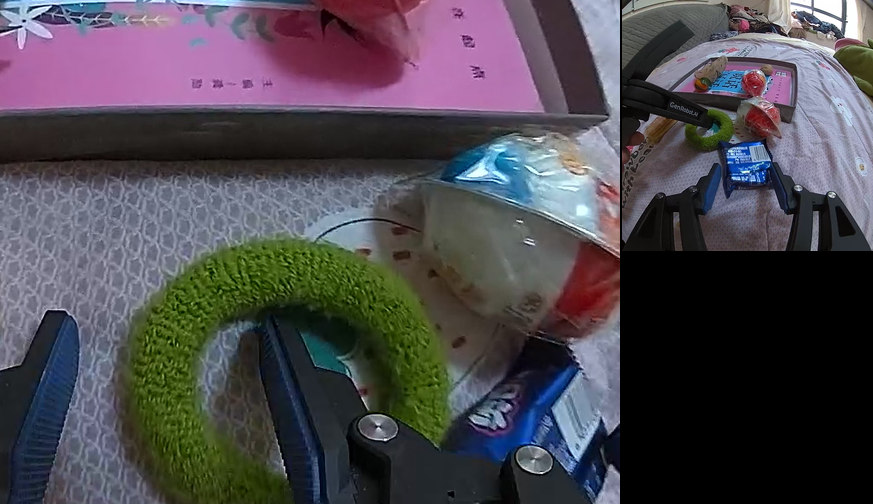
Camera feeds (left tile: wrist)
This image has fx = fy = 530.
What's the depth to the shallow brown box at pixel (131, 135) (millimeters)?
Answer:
I'd estimate 117 mm.
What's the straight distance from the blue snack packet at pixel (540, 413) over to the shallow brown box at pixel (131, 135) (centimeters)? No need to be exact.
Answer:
Just about 13 cm.
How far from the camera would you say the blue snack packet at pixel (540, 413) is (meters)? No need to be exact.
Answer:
Around 0.13 m.
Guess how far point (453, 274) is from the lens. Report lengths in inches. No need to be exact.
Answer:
Maybe 5 in.
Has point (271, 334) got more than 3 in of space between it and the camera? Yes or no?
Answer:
yes
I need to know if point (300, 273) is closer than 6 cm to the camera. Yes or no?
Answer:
no
